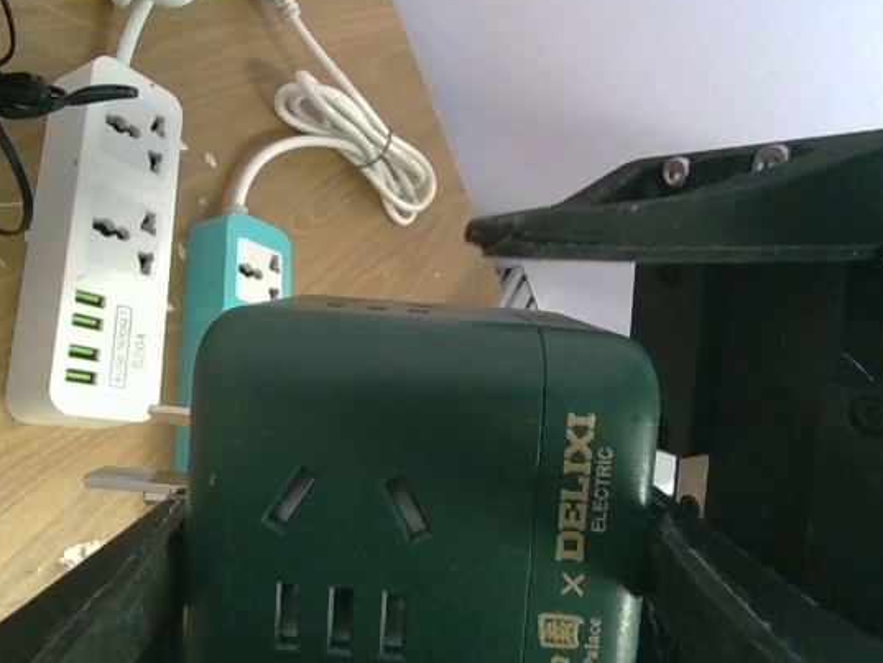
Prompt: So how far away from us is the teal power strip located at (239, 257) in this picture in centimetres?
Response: roughly 33.0 cm

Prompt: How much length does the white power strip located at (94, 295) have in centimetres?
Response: roughly 15.9 cm

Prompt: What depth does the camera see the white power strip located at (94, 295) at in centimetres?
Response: roughly 25.8 cm

